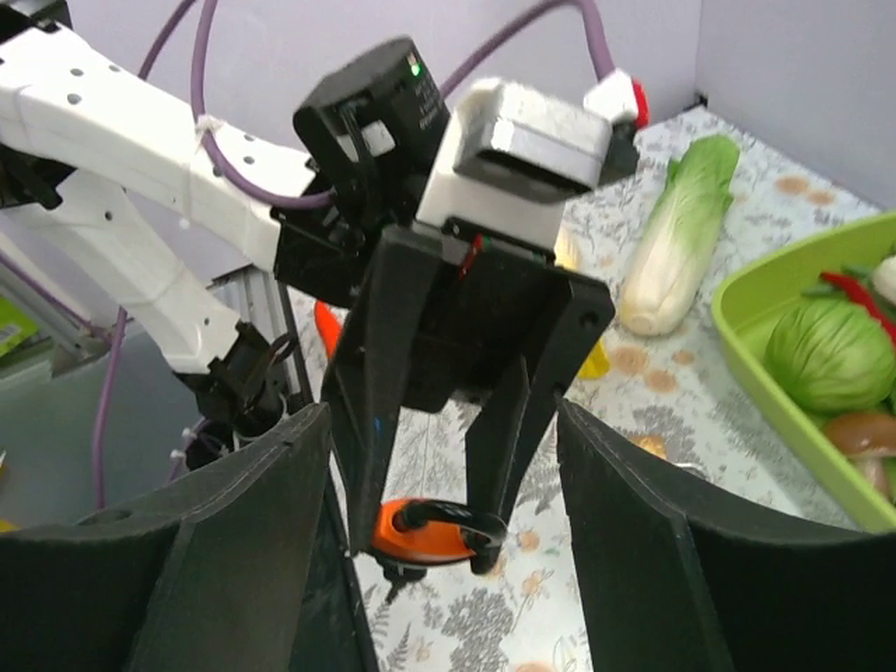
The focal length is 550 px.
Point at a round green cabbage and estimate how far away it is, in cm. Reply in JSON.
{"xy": [829, 350], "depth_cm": 43.8}
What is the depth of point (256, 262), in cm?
33.8
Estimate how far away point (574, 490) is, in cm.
12.5
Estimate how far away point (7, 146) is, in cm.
33.3
